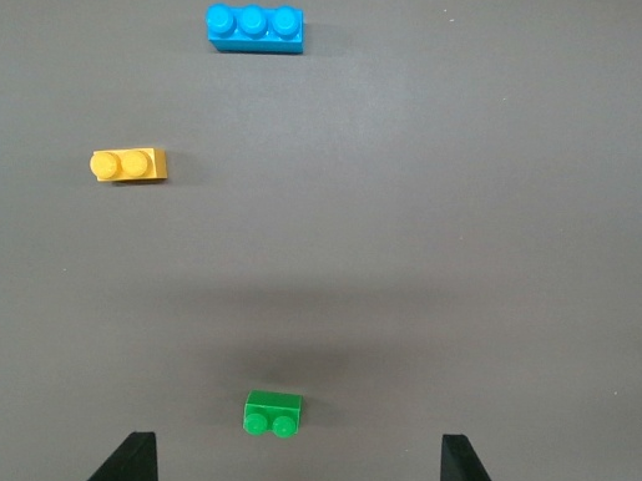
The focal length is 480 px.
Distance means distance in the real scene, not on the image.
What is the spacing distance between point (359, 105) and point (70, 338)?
16.95 inches

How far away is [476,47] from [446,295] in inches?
10.94

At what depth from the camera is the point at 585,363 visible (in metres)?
0.57

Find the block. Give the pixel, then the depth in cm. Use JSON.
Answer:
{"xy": [273, 413], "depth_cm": 54.6}

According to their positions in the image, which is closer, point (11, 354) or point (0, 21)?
point (0, 21)

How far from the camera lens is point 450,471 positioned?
14.8 centimetres

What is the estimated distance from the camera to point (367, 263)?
0.56 meters

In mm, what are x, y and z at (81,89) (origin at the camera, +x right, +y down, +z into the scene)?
(-259, -164, 534)

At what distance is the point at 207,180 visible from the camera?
0.55 meters

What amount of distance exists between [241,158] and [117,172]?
0.13 meters

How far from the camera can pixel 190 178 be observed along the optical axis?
1.792 ft

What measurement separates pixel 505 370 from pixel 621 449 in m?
0.19

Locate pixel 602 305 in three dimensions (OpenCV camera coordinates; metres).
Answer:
(0.338, 0.079, 0.565)

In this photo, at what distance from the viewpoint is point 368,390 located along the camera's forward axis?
0.58 m

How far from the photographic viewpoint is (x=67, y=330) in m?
0.57

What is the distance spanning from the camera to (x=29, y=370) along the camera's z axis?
574 millimetres
